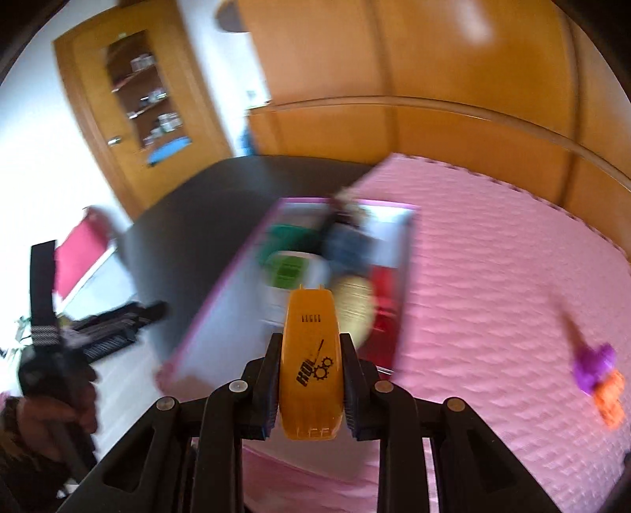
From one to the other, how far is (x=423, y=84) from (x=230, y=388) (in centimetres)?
52.0

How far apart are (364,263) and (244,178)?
550mm

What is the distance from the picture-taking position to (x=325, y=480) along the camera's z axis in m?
0.133

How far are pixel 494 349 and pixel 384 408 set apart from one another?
178 mm

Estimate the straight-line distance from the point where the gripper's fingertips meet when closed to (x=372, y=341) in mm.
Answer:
70

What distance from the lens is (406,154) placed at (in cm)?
45.6

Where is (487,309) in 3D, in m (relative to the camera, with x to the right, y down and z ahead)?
(0.179, 0.034, 0.197)

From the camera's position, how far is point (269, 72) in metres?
0.500

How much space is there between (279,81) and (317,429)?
740 mm

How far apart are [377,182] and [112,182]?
5.924ft

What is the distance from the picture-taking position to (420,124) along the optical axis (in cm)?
38.3

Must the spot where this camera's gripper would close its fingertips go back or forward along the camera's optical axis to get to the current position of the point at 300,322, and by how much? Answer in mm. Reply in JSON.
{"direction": "back", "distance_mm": 23}

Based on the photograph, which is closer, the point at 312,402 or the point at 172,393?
the point at 312,402

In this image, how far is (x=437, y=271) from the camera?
0.242 metres

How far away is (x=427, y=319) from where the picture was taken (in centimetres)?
20.8

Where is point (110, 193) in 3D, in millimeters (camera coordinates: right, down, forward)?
(-1448, -591, 1232)

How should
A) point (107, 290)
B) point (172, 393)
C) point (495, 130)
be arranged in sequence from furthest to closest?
point (107, 290) → point (495, 130) → point (172, 393)

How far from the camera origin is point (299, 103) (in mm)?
537

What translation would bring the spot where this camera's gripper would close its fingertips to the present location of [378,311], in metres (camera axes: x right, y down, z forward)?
(0.056, -0.006, 0.067)

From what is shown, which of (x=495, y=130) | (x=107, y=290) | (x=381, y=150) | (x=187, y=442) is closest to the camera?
(x=187, y=442)

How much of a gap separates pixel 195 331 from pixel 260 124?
2.422 feet

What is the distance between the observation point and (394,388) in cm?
7.5

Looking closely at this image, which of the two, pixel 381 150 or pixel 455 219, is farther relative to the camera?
pixel 381 150

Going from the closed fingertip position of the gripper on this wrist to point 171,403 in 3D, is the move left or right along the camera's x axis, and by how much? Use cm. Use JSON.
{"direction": "left", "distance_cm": 4.7}

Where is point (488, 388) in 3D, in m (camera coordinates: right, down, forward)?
(0.151, 0.096, 0.149)

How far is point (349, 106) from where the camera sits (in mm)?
457

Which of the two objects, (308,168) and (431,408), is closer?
(431,408)
